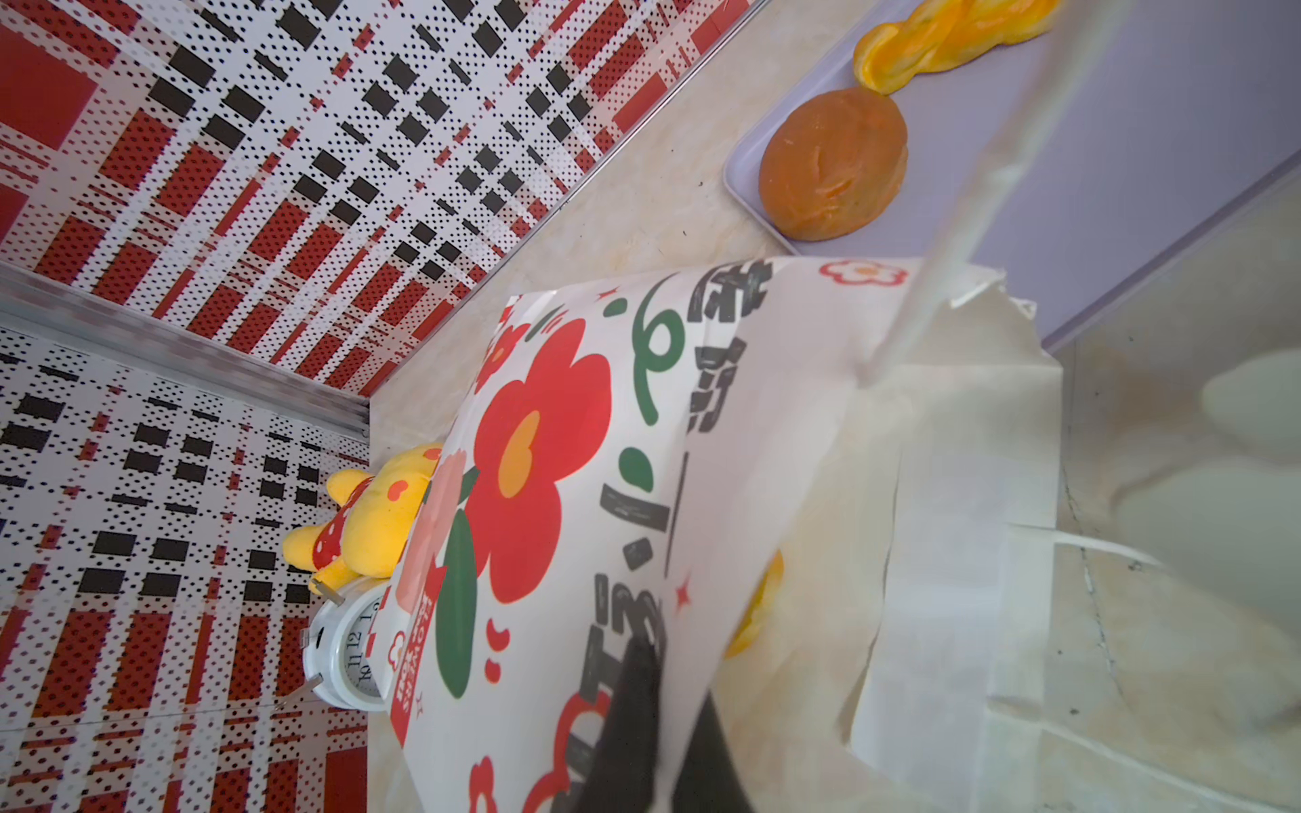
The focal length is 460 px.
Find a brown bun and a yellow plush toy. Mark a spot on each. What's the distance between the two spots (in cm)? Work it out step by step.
Brown bun: at (833, 164), depth ≈ 27.5 cm
Yellow plush toy: at (349, 549), depth ≈ 33.4 cm
Difference in the image plane ≈ 40.6 cm
Depth difference = 33.4 − 27.5 = 5.9 cm
Total distance = √(difference in the image plane² + depth difference²) = √(40.6² + 5.9²) = 41.0 cm
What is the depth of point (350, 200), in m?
0.47
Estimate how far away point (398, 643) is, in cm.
17.1
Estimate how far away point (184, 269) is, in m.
0.45
